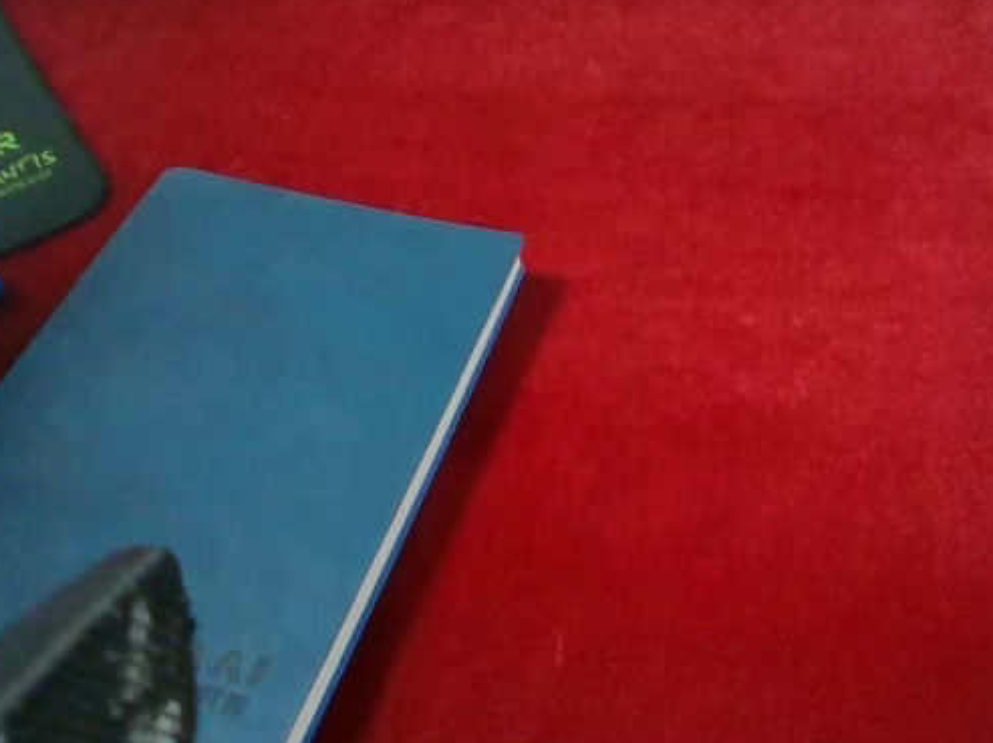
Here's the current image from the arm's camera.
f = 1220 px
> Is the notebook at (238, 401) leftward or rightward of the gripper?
left
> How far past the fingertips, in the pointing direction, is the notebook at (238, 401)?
28.1 cm
